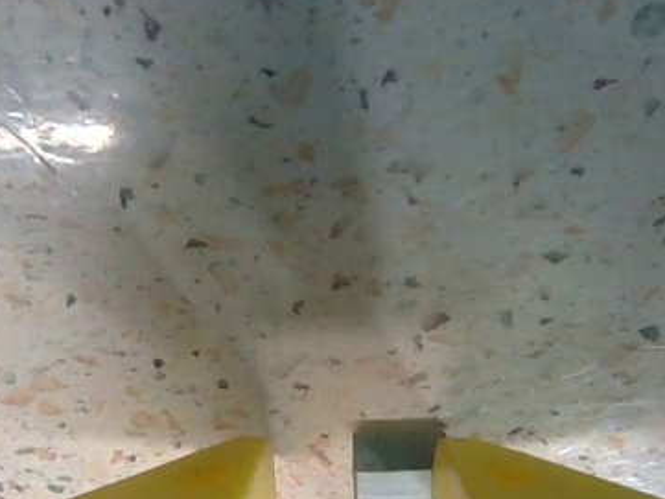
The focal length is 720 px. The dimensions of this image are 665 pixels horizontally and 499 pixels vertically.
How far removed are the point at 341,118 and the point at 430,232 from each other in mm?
17

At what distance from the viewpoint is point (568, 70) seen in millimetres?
65

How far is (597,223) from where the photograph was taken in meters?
0.08

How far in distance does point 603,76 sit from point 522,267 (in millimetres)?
23

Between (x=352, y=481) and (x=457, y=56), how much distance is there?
65 mm

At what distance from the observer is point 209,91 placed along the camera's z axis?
0.07 meters

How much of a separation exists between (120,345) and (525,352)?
1.93 inches

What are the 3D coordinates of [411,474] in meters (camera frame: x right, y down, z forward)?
(0.010, 0.029, 0.095)

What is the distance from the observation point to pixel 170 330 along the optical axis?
0.09 m

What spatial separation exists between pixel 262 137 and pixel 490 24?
0.079 feet

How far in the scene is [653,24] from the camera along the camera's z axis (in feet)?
0.20

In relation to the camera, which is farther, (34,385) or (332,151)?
(34,385)

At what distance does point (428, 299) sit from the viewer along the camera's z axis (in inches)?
3.27

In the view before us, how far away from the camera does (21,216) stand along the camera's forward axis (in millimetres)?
77

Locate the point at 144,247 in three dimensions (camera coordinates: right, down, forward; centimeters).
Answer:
(-2.0, 0.0, 7.9)

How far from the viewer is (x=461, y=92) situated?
67mm

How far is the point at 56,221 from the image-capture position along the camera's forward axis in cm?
7.7

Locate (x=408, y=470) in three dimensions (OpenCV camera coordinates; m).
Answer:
(0.010, 0.028, 0.095)

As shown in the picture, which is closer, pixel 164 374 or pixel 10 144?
pixel 10 144

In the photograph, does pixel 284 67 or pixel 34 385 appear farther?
pixel 34 385

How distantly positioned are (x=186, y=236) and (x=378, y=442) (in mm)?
39
